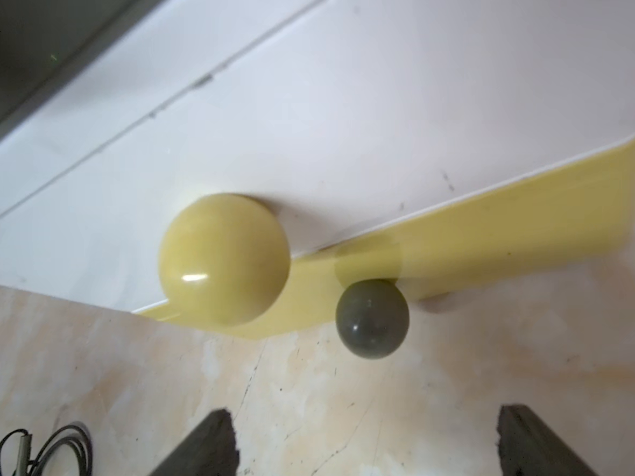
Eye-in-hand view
> Estimate the camera's range to the spot at <1, 28>. (Unit: metres)
0.056
> Estimate the camera's range to the spot at <557, 396>. (Unit: metres)
0.124
> Estimate the camera's range to the spot at <540, 225>. (Unit: metres)
0.103
> Estimate the camera's range to the spot at <451, 148>. (Unit: metres)
0.072
> Estimate the camera's range to the spot at <136, 338>. (Unit: metres)
0.295
> Estimate the camera's range to the spot at <98, 288>. (Unit: metres)
0.136
